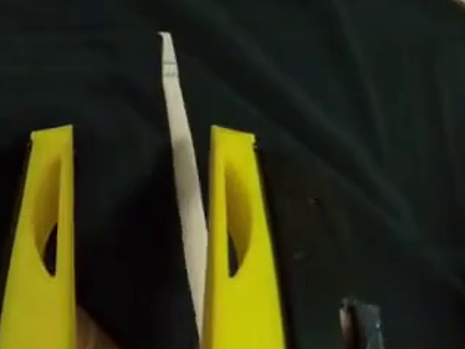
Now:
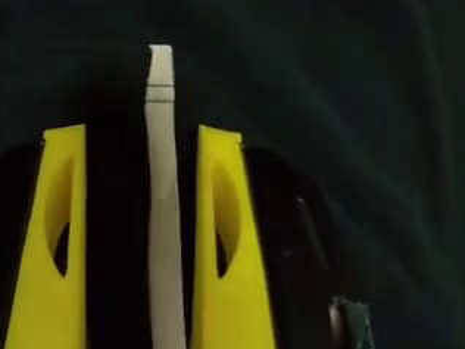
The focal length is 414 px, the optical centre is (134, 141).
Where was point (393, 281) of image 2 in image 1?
[353, 204]
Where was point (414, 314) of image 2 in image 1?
[374, 230]
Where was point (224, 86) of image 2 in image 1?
[204, 64]
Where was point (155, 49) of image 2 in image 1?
[162, 35]
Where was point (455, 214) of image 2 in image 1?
[388, 147]
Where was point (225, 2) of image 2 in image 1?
[201, 2]
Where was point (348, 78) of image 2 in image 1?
[293, 52]
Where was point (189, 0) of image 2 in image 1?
[175, 2]
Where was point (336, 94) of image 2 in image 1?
[286, 64]
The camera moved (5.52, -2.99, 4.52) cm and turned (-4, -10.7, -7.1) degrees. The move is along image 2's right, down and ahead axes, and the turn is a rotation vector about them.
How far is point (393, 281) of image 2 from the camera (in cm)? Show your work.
In image 1: (353, 204)
Lens distortion: too large to triangulate
Estimated depth ≈ 20.2 cm
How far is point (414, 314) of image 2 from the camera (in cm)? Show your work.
In image 1: (374, 230)
Lens distortion: too large to triangulate
Estimated depth ≈ 20.5 cm
